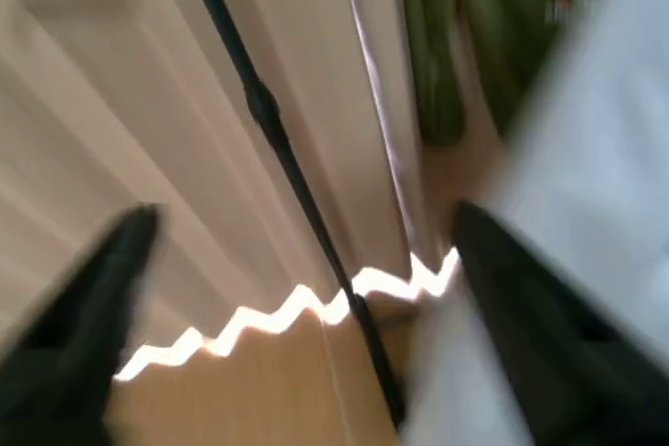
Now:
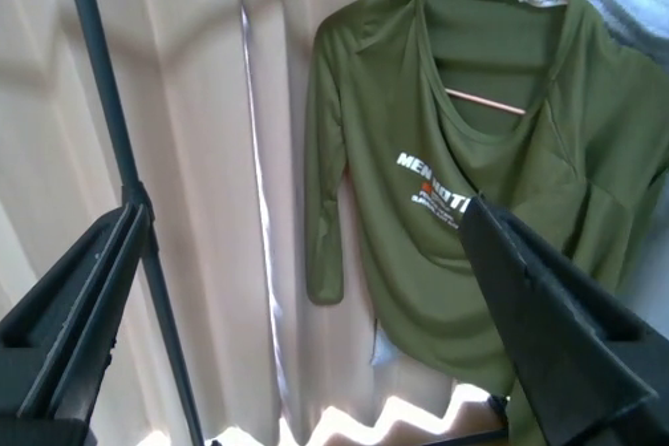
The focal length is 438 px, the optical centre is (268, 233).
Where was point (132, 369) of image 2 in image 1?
[270, 242]
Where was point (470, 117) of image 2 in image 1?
out of view
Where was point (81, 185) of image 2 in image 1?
[187, 90]
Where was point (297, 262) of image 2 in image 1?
[409, 107]
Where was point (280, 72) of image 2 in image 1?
out of view
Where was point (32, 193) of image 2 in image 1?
[150, 111]
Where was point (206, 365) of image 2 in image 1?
[334, 224]
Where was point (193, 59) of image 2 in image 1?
out of view
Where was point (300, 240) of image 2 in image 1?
[409, 84]
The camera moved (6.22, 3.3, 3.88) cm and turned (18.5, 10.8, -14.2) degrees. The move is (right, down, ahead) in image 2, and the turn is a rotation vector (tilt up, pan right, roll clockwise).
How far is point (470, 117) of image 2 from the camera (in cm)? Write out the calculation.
Same point in image 1: out of view, so can't triangulate
Estimated depth ≈ 52.8 cm
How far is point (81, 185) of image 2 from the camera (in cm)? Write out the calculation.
Same point in image 1: (187, 90)
Lens distortion: small
Corrected for the turn = (187, 90) rotated by (-18.5, -10.8, 14.2) degrees = (126, 207)
Disparity in x = 126 - 81 = 45 px
Pixels from centre = 126 - 268 = -142 px
Depth = (focal length × move right - pixels from centre × move ahead) / disparity = (438 × 6.22 - (-142) × 3.88) / 45 = (2724.36 - (-550.96)) / 45 = 3275.32 / 45 = 72.8 cm
